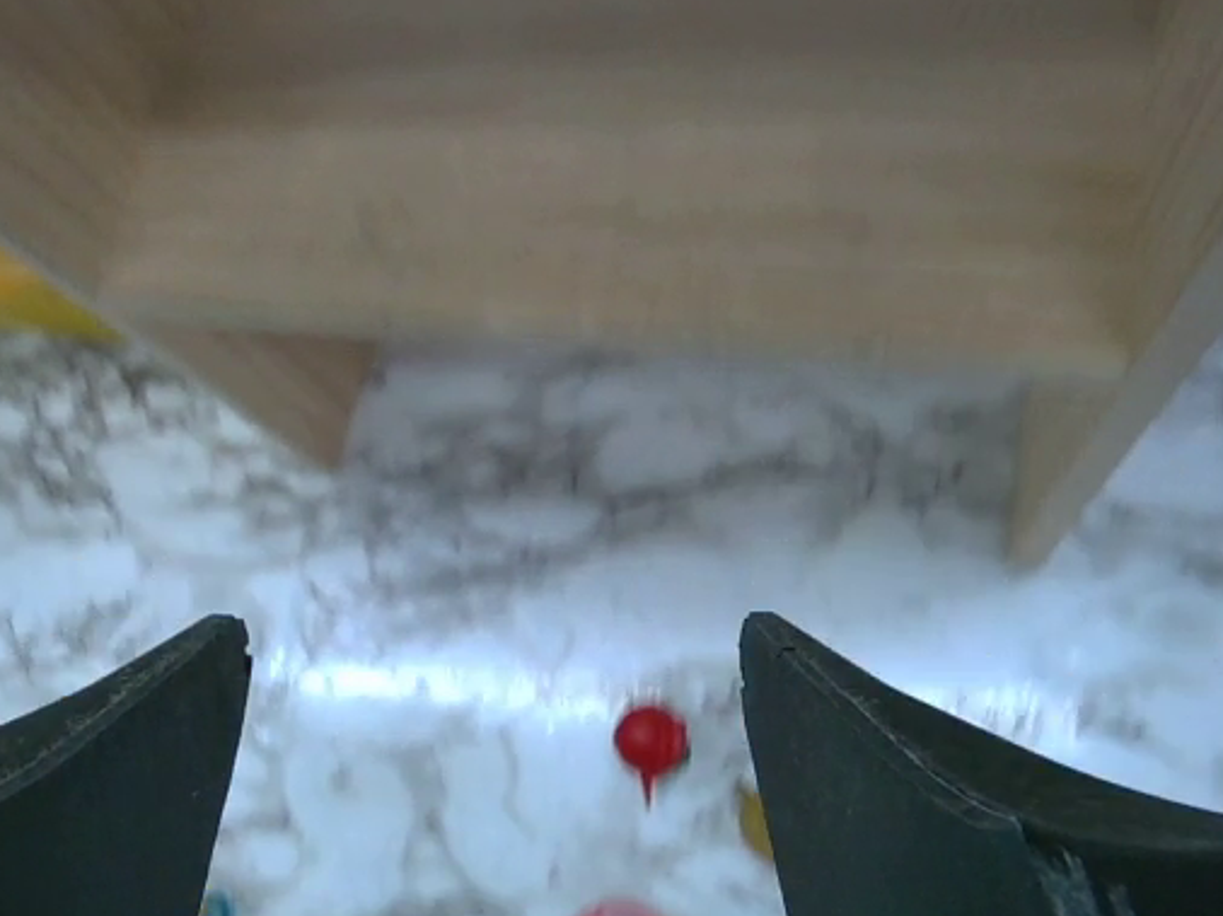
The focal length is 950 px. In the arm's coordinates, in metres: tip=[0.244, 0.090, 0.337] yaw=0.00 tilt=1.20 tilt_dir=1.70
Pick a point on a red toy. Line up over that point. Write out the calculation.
Red toy: at (653, 733)
Spot straight below the gripper: (736, 750)
Offset right in the picture ~ -0.031 m
Offset up in the picture ~ 0.006 m
Picture right, in the arm's axes = (cos(yaw), sin(yaw)) = (cos(0.00), sin(0.00)) = (1.000, 0.000)
Picture up, in the arm's axes = (-sin(yaw), cos(yaw)) = (0.000, 1.000)
Move = offset right * picture right + offset up * picture up = -0.031 * (1.000, 0.000) + 0.006 * (0.000, 1.000) = (-0.031, 0.006) m
Goal = tip + move = (0.244, 0.090) + (-0.031, 0.006) = (0.213, 0.096) m
Length of the move = sqrt((-0.031)**2 + 0.006**2) = 0.032 m
Lined up already (within 0.02 m)? 0.032 >= 0.02, so no
